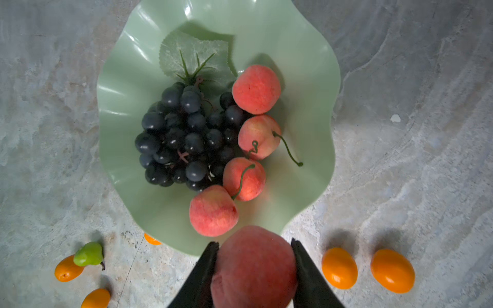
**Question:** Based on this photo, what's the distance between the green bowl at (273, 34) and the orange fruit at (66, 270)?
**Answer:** 39.9cm.

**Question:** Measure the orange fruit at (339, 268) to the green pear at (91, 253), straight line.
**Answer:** 32.8cm.

